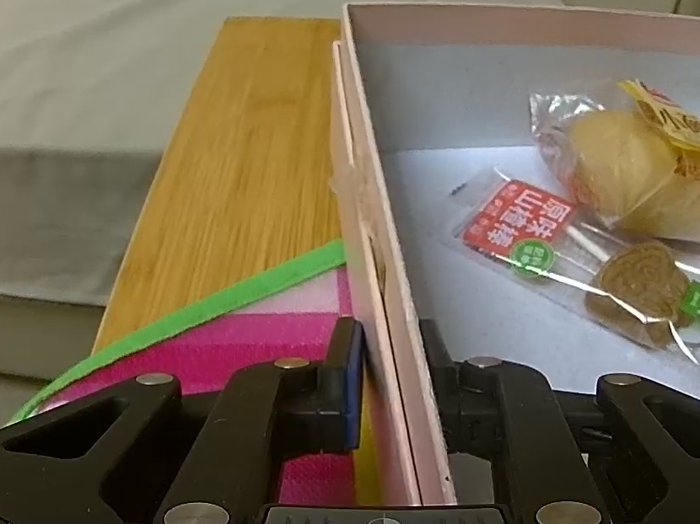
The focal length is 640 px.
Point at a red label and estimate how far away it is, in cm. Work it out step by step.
Position in the image: (522, 210)
Edges: (488, 200), (538, 239)
Size in the image = sqrt((538 - 488)**2 + (239 - 200)**2) = 63 px
True size ~ 2.5 cm
Distance = focal length * true size / size in the image = 640 * 2.5 / 63 = 25.4 cm
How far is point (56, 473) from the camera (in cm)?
6.2
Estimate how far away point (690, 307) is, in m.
0.202
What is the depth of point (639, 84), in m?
0.245
